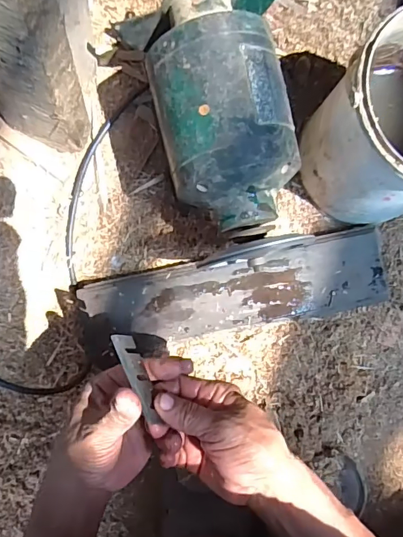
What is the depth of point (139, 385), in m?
0.373
